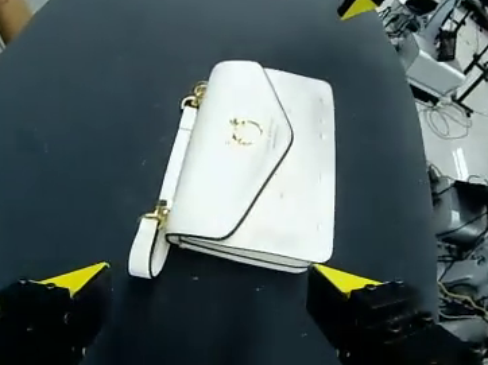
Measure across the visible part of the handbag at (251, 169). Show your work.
Actual size: about 16.2 cm
Endpoints: (167, 169), (334, 169)
Size in pixels = 334 - 167 = 167 px
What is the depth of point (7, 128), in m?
0.297
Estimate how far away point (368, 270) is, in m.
0.256
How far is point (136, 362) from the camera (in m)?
0.205
